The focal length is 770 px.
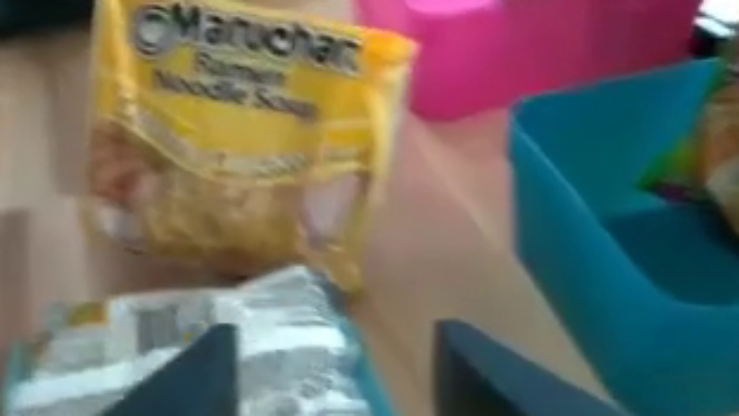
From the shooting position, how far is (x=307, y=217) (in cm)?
31.5

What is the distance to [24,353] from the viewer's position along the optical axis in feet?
0.89

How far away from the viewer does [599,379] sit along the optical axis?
11.55 inches

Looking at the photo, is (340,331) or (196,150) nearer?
(340,331)

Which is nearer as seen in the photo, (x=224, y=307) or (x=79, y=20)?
(x=224, y=307)

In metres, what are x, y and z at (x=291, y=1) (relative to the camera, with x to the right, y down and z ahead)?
(-0.059, -0.152, 0.565)

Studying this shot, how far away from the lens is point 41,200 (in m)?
0.39

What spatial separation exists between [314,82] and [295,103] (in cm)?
1.1

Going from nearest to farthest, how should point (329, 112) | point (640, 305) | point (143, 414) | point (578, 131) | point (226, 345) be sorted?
point (143, 414)
point (226, 345)
point (640, 305)
point (329, 112)
point (578, 131)

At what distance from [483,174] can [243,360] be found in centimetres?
18.1

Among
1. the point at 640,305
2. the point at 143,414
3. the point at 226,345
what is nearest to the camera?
the point at 143,414

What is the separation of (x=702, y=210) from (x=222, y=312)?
8.50 inches

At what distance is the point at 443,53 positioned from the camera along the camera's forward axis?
400 mm

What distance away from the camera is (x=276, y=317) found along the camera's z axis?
277 millimetres

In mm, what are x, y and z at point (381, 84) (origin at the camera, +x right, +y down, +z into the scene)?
(4, -47, 300)

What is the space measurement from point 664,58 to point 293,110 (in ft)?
0.83

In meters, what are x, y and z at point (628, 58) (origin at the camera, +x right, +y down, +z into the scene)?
(0.142, -0.083, 0.449)

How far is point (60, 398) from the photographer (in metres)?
0.25

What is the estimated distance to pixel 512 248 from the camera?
0.35 metres

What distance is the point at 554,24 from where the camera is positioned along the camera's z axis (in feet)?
1.35

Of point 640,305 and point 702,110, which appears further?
point 702,110

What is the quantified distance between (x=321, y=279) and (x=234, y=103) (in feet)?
0.26

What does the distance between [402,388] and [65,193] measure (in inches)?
8.36
